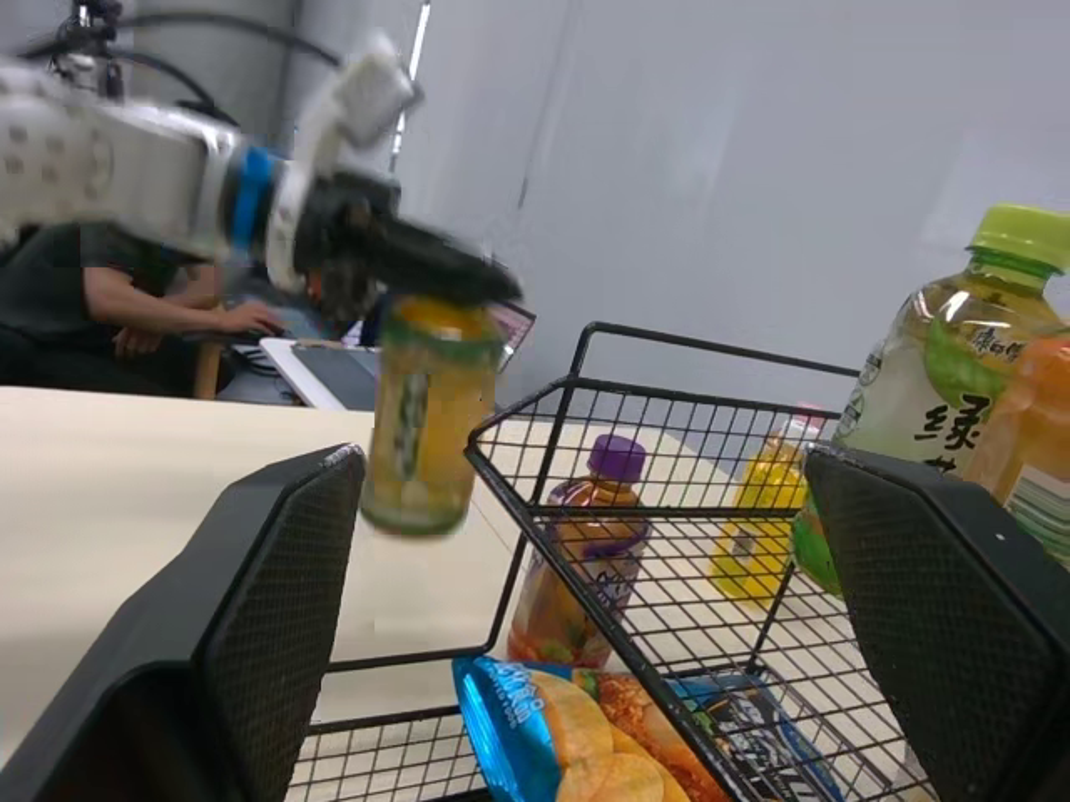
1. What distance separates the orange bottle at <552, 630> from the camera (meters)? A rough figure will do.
Roughly 0.36 meters.
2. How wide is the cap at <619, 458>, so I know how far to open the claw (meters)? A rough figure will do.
About 0.02 meters across.
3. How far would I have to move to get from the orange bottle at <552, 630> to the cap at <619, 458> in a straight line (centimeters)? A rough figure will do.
About 10 centimeters.
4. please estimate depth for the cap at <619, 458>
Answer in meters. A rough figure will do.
Looks like 0.36 meters.
